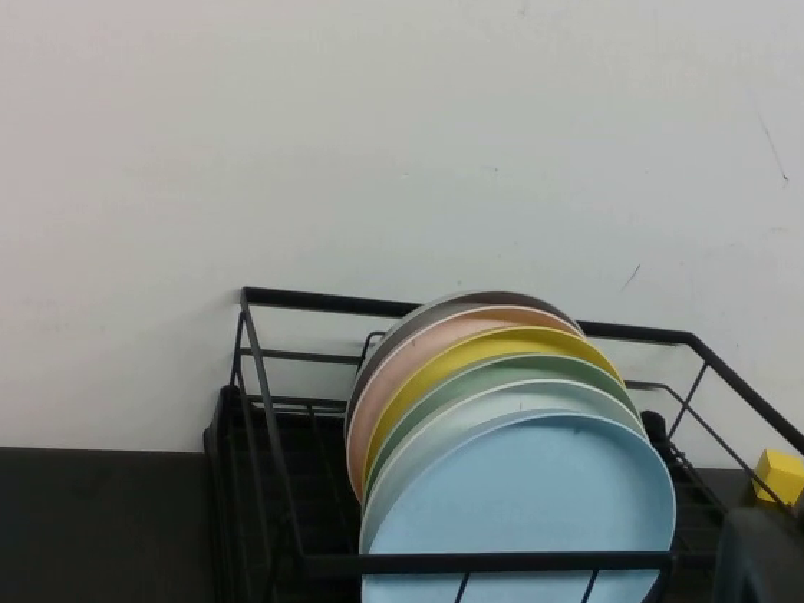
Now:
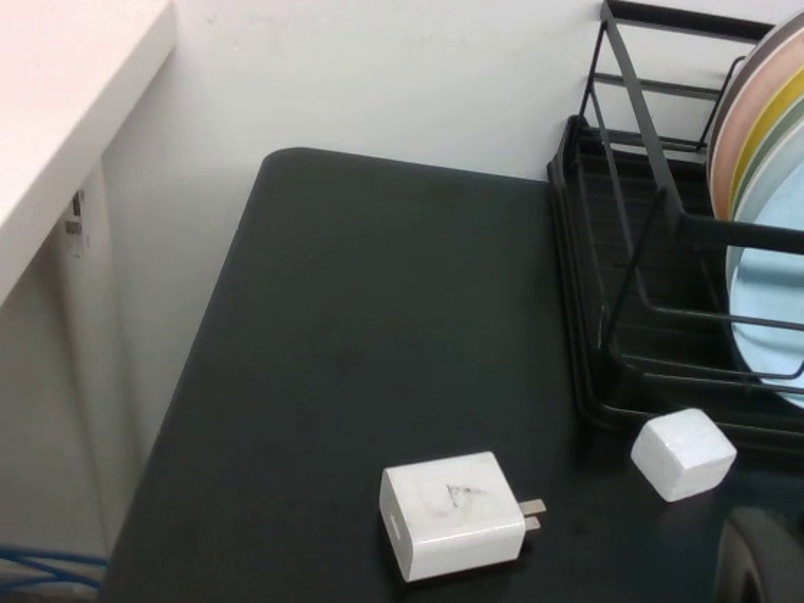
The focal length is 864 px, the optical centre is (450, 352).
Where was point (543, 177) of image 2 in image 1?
[199, 447]
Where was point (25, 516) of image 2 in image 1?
out of view
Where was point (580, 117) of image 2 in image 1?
[232, 386]
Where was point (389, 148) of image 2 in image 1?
[27, 429]
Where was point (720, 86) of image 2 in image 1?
[359, 355]
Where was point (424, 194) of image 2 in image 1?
[63, 488]
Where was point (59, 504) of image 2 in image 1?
out of view
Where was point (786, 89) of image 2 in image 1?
[398, 398]
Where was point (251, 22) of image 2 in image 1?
out of view
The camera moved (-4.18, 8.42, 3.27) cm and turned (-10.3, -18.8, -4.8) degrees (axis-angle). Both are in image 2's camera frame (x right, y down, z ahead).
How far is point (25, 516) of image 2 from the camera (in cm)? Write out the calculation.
In image 1: out of view, so can't triangulate
Depth ~ 103.9 cm
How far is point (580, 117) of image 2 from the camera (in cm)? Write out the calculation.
In image 1: (232, 386)
Lens distortion: small
Corrected for the turn = (232, 386) rotated by (10.3, 18.8, 4.8) degrees = (524, 224)
Disparity in y = 224 - 117 = 107 px
Pixels from centre = 224 - 352 = -128 px
Depth = (focal length * move down - pixels from centre * move ahead) / disparity = (864 * 8.42 - (-128) * 3.27) / 107 = (7274.88 - (-418.56)) / 107 = 7693.44 / 107 = 71.9 cm
